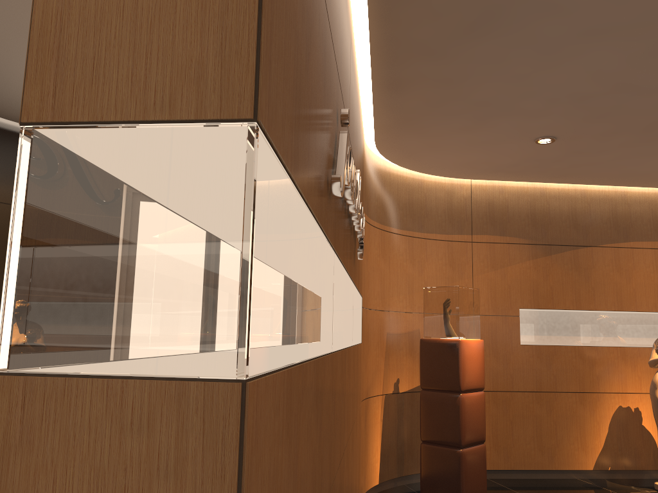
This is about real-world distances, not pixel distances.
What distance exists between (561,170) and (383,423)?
3265 mm

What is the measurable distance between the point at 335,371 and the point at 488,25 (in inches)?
88.2

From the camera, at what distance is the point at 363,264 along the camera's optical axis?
523cm

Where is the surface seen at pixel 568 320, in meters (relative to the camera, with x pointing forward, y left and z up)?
(6.50, -2.73, -0.85)

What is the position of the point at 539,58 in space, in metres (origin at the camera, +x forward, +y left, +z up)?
(3.68, -1.36, 1.21)

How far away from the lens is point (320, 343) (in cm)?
183

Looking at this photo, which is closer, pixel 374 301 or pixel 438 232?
pixel 374 301

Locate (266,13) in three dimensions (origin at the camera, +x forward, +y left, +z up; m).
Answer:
(0.96, 0.10, 0.39)

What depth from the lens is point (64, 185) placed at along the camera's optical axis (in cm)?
92

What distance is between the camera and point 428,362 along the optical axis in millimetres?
5452

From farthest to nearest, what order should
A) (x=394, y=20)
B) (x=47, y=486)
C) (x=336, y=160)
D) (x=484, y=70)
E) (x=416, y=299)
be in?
1. (x=416, y=299)
2. (x=484, y=70)
3. (x=394, y=20)
4. (x=336, y=160)
5. (x=47, y=486)

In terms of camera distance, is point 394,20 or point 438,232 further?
point 438,232

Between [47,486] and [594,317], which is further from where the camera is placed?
[594,317]

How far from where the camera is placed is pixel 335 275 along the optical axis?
235cm

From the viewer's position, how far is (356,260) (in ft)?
13.0

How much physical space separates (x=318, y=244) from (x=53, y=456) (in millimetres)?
1032

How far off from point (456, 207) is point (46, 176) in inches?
235

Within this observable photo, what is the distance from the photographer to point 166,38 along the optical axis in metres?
0.94

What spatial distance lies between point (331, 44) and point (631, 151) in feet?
14.6

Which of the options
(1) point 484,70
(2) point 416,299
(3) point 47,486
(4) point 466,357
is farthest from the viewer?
(2) point 416,299

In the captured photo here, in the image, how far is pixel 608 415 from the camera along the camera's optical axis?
6369 millimetres

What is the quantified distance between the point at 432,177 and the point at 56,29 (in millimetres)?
5811

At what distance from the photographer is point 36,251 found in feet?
2.98
